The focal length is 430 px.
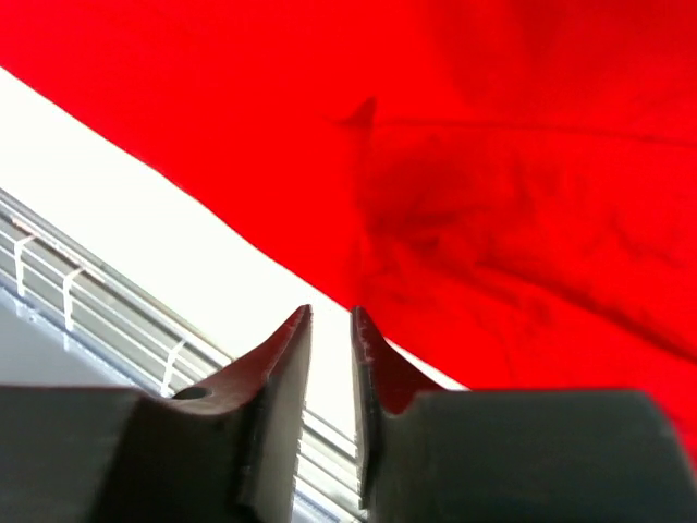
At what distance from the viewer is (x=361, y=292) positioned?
0.214 meters

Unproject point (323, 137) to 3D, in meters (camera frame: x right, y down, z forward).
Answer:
(-0.010, -0.055, 0.179)

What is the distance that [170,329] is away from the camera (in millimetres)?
305

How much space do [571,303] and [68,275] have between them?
33.7 centimetres

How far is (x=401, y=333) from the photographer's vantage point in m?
0.219

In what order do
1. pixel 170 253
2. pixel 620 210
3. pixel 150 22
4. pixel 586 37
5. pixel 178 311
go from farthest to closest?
pixel 178 311, pixel 170 253, pixel 150 22, pixel 620 210, pixel 586 37

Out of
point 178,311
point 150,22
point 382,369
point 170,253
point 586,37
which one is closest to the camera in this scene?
point 382,369

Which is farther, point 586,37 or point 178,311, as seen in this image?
point 178,311

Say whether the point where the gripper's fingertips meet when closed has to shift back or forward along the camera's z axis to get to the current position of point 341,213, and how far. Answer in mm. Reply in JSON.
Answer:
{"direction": "forward", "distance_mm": 43}

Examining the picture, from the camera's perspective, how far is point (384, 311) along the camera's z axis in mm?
214

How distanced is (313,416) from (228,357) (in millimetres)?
71

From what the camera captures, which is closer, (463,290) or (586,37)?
(586,37)

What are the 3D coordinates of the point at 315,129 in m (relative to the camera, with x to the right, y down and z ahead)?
(-0.014, -0.058, 0.179)

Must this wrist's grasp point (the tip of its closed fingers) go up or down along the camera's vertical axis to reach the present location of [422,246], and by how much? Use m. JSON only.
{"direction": "up", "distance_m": 0.026}

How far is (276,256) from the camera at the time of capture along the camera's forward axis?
22.7cm

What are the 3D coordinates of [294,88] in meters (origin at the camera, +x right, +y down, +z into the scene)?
(-0.022, -0.073, 0.174)

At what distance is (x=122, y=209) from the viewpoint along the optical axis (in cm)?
25.9

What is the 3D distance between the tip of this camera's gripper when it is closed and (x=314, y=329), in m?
0.099

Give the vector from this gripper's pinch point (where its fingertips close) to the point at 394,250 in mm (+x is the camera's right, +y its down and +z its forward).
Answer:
(27, -25, 42)

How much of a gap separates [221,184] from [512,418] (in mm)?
204

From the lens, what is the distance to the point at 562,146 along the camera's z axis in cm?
14.9

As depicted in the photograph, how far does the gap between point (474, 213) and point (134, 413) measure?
15.9 cm

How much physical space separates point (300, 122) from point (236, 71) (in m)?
0.034

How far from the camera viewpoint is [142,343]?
0.329 meters

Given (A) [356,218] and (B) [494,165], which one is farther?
(A) [356,218]

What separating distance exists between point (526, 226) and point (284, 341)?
0.363 ft

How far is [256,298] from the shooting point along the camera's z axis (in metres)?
0.252
